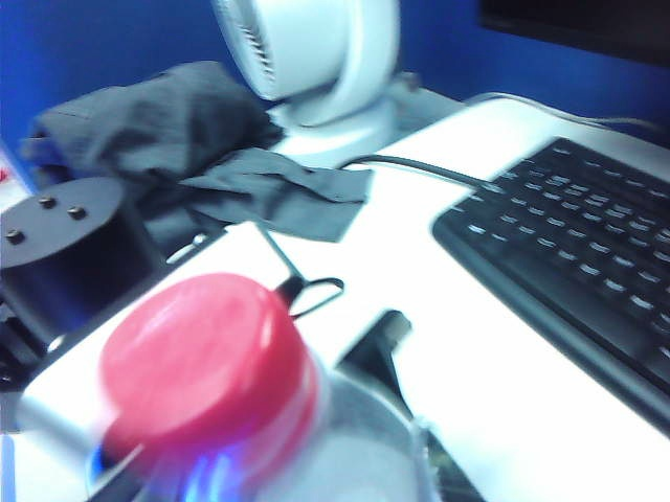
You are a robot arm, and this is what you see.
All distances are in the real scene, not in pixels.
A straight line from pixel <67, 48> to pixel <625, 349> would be 632mm long.
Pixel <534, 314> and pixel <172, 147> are 371mm apart.
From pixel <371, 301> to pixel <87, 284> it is 238mm.
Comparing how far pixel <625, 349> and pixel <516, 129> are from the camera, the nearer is pixel <625, 349>.
